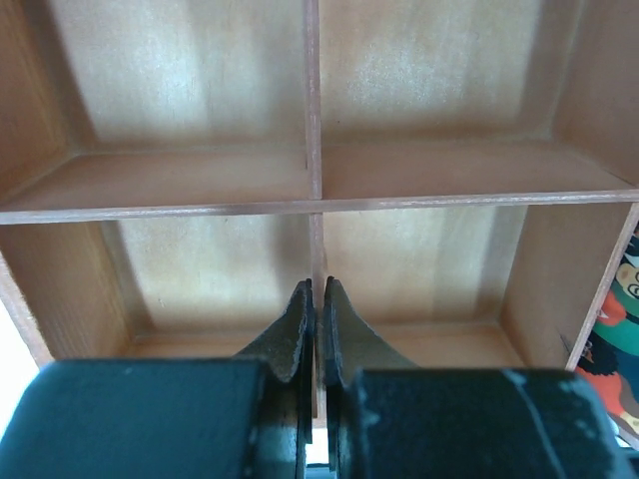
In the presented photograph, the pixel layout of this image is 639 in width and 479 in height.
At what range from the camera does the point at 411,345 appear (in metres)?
0.181

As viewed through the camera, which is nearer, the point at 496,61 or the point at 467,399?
the point at 467,399

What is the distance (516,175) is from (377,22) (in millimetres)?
70

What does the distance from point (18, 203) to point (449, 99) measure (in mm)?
147

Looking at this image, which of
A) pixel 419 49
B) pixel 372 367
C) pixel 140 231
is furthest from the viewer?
pixel 140 231

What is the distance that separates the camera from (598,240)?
0.131 meters

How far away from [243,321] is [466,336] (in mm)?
106

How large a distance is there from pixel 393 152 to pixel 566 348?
0.099 m

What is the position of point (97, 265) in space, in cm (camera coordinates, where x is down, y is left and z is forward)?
(1.0, 9.4, 16.1)

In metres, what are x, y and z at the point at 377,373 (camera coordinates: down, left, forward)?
(0.012, -0.005, 0.035)

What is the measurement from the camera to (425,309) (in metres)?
0.186

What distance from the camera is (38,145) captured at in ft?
0.437

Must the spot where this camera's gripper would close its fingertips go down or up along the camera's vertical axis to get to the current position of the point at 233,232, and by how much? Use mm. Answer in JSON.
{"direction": "up", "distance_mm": 22}

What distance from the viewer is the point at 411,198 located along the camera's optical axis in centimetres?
11.2

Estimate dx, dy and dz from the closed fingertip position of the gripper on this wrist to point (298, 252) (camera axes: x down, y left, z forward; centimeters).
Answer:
(-1.4, 1.0, 1.8)

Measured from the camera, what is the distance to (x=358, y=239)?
0.539ft

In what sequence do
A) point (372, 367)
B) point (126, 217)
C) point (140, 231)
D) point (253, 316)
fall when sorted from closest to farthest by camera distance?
point (372, 367)
point (126, 217)
point (140, 231)
point (253, 316)

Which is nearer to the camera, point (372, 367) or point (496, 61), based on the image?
point (372, 367)

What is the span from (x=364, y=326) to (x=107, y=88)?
0.128 m

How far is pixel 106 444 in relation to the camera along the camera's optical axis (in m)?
0.031

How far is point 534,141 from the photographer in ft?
0.500

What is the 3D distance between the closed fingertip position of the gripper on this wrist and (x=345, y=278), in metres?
0.026

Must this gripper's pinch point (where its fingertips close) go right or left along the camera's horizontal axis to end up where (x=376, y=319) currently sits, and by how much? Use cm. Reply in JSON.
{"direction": "right", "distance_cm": 2.6}

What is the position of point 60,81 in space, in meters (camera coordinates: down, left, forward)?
(-0.058, 0.096, 0.140)

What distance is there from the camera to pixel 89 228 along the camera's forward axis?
156 mm

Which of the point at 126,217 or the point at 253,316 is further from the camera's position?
the point at 253,316

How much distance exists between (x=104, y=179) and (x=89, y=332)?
0.215 ft
